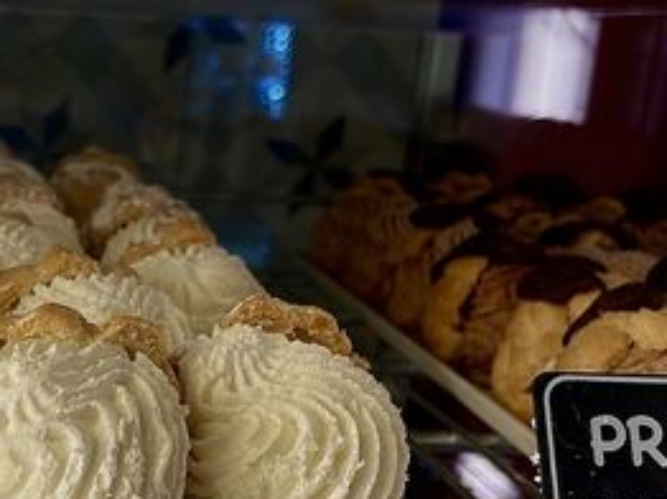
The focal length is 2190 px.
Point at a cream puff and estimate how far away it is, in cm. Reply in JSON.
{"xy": [288, 459], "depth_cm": 62.2}
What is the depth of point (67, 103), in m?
1.139
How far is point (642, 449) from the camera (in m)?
0.574
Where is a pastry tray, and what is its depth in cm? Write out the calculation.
Location: (431, 365)
Opposite edges: (294, 258), (535, 449)
Apparent span = √((535 - 294)² + (449 - 258)²) = 308 px
Physical span ≈ 11.8 cm
Distance from the camera = focal length · physical span / apparent span = 2190 · 11.8 / 308 = 83.9 cm
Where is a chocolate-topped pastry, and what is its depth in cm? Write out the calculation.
Location: (540, 324)
Opposite edges: (502, 403), (576, 255)
Apparent span = √((576 - 502)² + (403 - 255)²) = 165 px
Physical span ≈ 6.4 cm
Distance from the camera = focal length · physical span / apparent span = 2190 · 6.4 / 165 = 84.9 cm
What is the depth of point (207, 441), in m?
0.632
